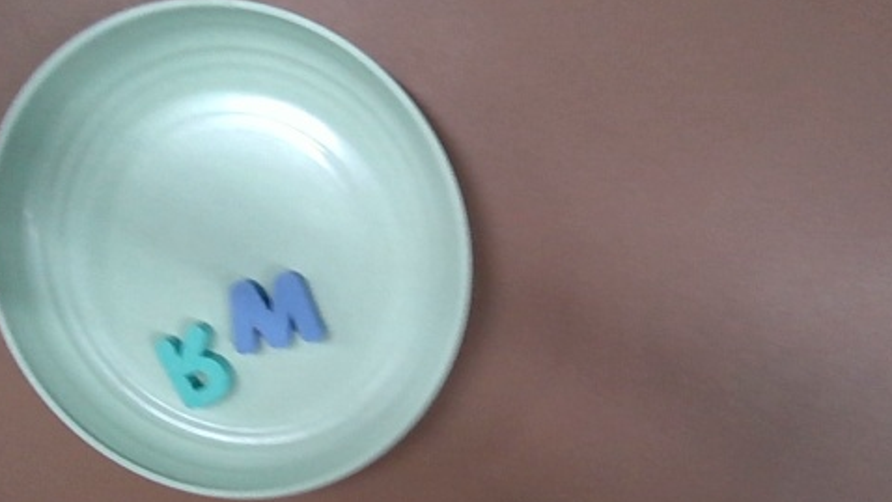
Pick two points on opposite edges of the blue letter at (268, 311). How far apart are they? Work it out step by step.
Physical size ~ 3.6 cm
Edges: (231, 318), (314, 304)
Apparent size = sqrt((314 - 231)**2 + (318 - 304)**2) = 84 px
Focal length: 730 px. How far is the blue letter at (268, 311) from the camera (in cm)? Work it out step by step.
Distance = focal length * physical size / apparent size = 730 * 3.6 / 84 = 31.3 cm
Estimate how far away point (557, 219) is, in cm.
30.0
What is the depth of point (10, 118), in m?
0.277
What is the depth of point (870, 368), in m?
0.307
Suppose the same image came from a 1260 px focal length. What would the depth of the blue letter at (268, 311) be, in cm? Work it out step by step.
Distance = focal length * physical size / apparent size = 1260 * 3.6 / 84 = 54.0 cm
